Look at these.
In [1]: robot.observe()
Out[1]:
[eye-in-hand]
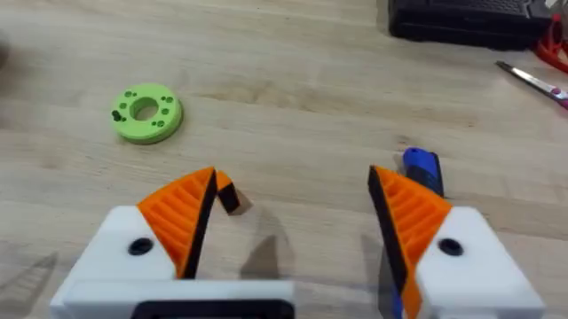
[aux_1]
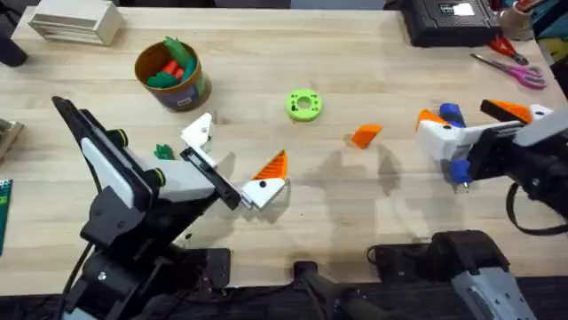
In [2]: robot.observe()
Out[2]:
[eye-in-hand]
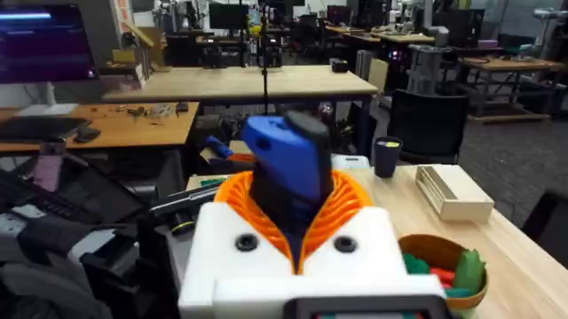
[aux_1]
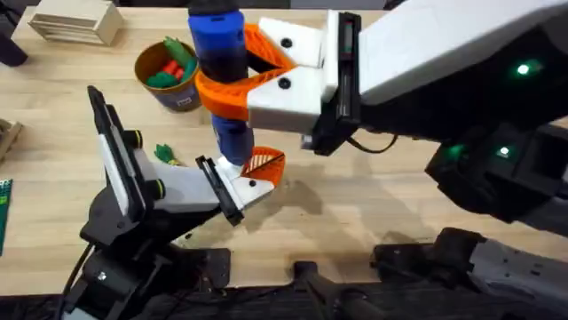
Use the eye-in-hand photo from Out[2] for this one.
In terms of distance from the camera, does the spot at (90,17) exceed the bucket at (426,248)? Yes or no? Yes.
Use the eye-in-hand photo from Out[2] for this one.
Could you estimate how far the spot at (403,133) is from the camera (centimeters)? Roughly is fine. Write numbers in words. One hundred ninety-eight centimetres.
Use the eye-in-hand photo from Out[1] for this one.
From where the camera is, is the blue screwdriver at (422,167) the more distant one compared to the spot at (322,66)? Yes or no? No.
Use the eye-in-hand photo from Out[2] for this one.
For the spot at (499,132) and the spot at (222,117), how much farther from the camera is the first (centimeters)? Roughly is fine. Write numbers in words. Fifty-three centimetres.
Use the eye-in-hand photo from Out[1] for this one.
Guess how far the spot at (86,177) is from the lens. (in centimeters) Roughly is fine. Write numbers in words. Forty-one centimetres.
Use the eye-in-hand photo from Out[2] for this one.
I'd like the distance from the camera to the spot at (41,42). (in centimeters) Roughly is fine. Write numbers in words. One hundred sixty-four centimetres.
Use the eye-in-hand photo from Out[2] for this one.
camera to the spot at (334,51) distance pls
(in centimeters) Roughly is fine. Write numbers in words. Five hundred ninety-seven centimetres.
